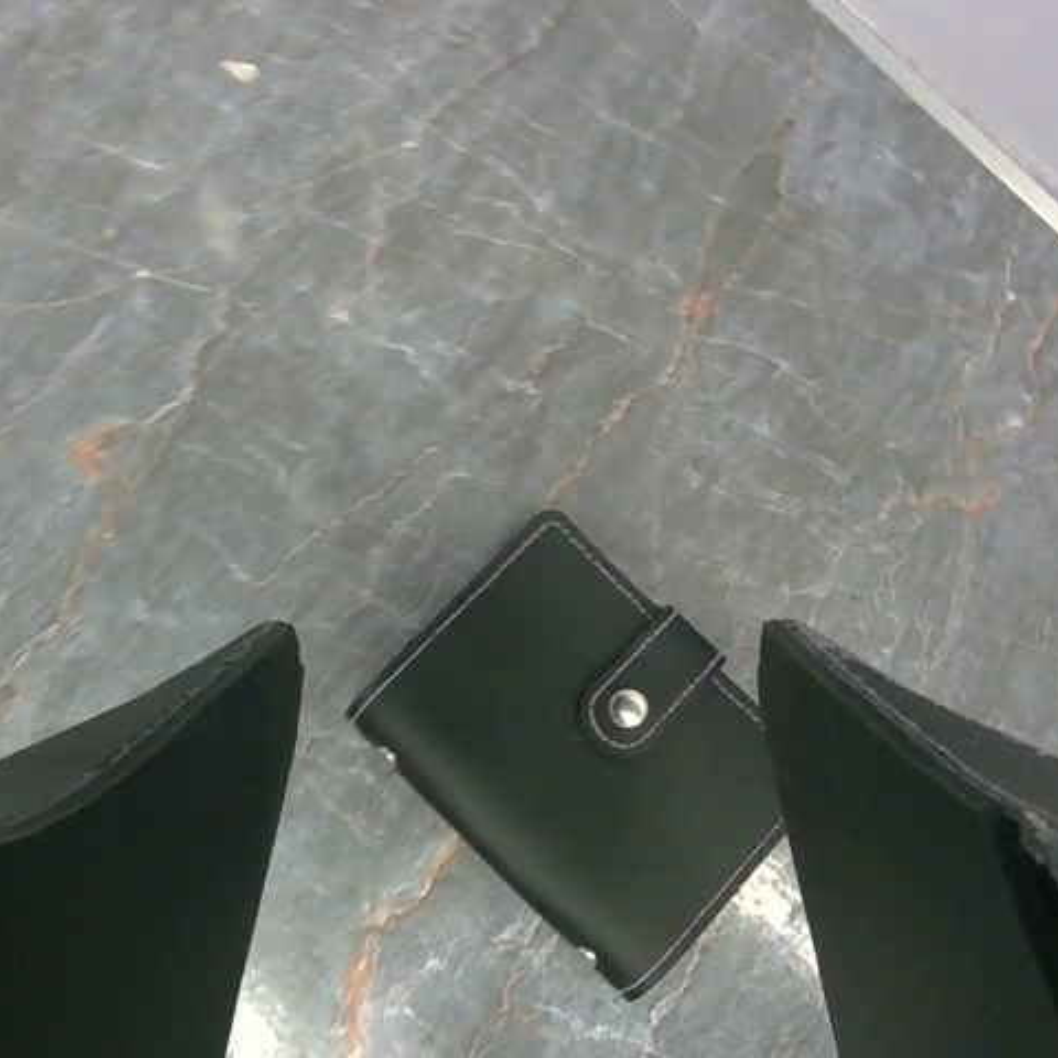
A gripper closing on the card holder needs an opening of about 10.4 cm.
